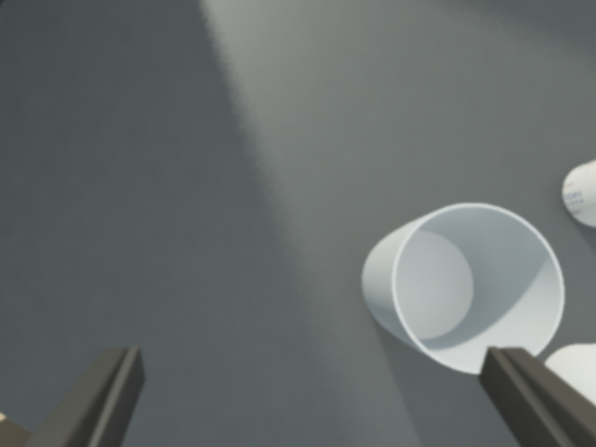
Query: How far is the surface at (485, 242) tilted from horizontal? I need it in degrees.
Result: 88
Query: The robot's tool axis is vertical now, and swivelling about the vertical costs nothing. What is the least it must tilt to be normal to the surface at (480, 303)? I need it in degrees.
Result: 86
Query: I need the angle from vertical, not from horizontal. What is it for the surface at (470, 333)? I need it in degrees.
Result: 3
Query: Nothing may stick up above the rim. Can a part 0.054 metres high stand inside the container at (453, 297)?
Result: Yes
